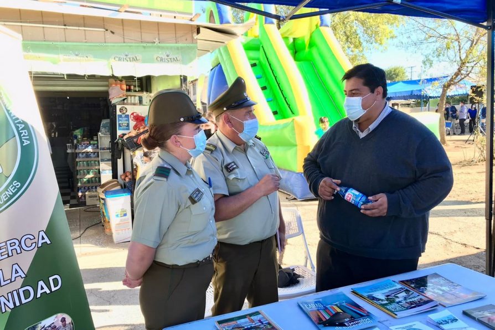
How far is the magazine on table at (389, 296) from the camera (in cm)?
157.1
